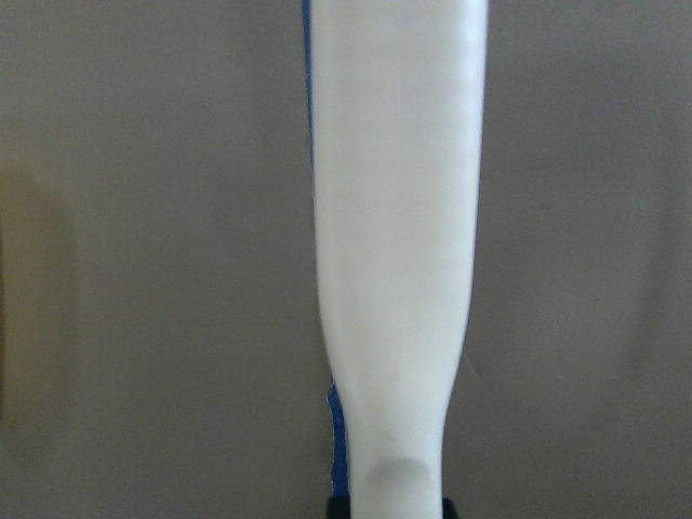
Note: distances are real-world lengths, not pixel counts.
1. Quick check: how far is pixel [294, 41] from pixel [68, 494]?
31.9 centimetres
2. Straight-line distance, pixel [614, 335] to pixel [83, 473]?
33.3 centimetres
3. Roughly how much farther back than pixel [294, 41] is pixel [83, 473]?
6.2 centimetres
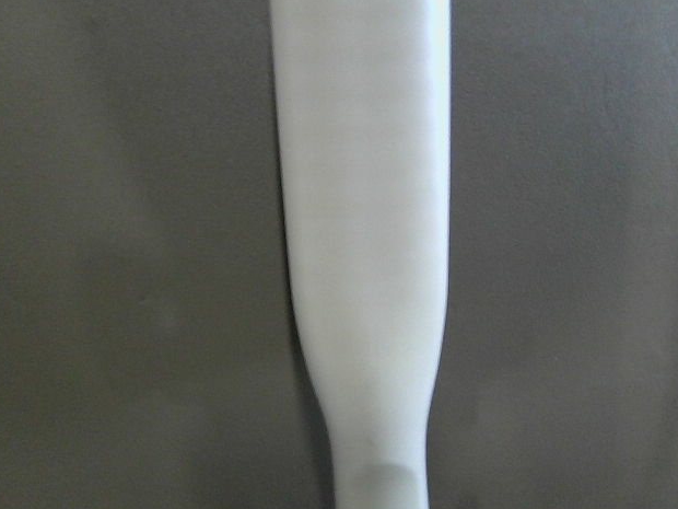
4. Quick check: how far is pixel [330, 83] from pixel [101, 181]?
8.4 centimetres
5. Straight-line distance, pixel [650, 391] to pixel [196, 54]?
20.8 centimetres
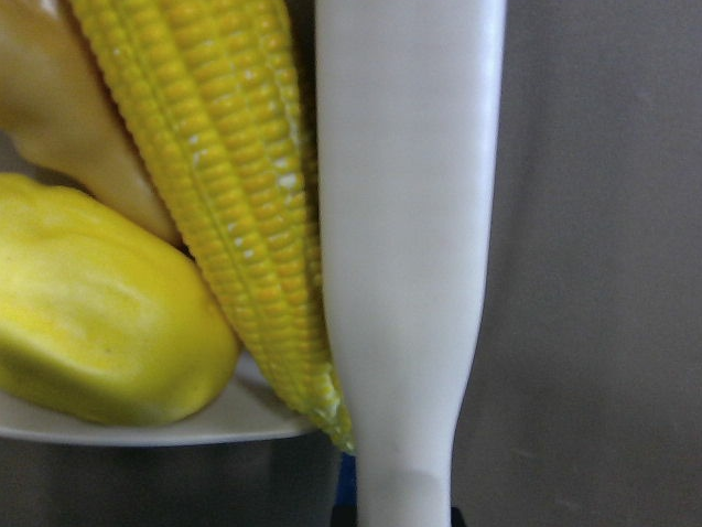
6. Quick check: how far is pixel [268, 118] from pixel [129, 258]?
5.7 centimetres
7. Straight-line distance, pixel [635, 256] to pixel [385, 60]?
13.6 centimetres
